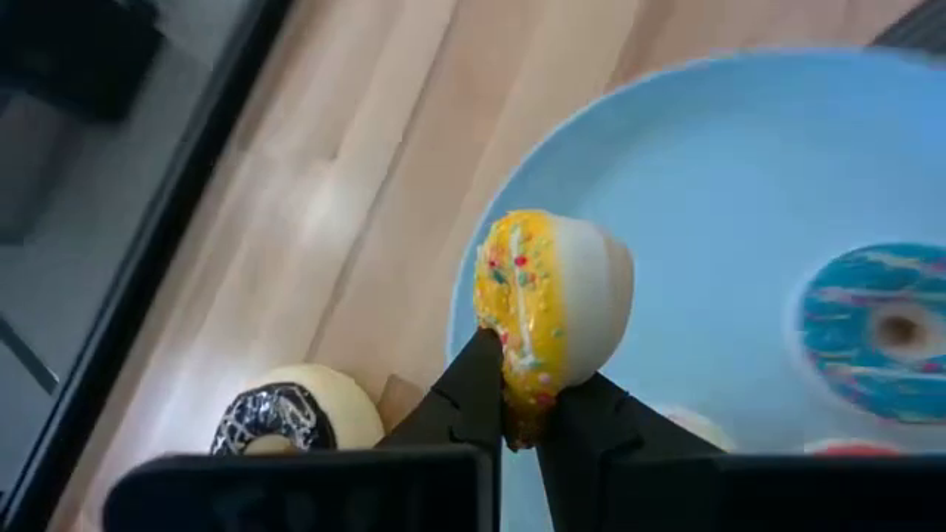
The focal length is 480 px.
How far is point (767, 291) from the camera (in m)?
0.152
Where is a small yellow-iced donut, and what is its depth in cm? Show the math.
Position in the image: (540, 314)
Edge pixels: (552, 215), (552, 405)
Apparent span = 405 − 215 = 190 px
Real span ≈ 3.3 cm
Distance = focal length × real span ÷ apparent span = 480 × 3.3 ÷ 190 = 8.3 cm
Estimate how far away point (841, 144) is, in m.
0.149
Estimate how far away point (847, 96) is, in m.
0.146
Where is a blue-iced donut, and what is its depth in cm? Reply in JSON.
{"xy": [878, 328], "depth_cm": 12.8}
